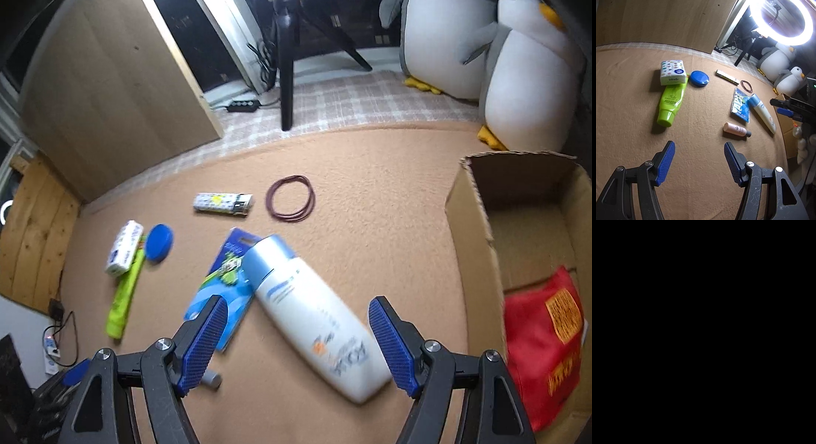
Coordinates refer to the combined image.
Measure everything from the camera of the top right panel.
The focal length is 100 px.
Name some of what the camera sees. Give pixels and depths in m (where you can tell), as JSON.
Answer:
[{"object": "lighter", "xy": [727, 77], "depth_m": 0.315}, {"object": "large cardboard panel", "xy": [658, 22]}, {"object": "blue round lid", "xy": [699, 78], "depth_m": 0.258}, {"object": "tissue pack", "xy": [673, 73], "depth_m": 0.197}, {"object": "green tube", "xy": [672, 103], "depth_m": 0.187}, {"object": "small pink bottle", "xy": [736, 129], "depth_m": 0.216}]

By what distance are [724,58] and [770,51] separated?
11.49 inches

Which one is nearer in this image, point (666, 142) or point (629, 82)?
point (666, 142)

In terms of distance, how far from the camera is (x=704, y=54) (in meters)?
0.36

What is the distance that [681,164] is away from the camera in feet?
0.52

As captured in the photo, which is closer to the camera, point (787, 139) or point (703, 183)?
point (703, 183)

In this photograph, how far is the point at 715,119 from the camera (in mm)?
231

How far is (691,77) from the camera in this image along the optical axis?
25.2 centimetres

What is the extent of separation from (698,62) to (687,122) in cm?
21.6

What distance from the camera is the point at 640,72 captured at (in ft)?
0.70

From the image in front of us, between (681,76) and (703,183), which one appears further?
(681,76)

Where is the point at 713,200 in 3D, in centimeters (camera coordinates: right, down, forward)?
(1.6, 16.7, 14.1)

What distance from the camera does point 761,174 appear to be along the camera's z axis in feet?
0.20

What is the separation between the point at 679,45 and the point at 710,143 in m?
0.35

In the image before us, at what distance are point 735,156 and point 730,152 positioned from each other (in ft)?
0.04

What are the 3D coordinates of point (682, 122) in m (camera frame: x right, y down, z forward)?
(-0.046, 0.024, 0.197)

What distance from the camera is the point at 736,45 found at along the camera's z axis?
0.41 metres

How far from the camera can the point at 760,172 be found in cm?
6.2
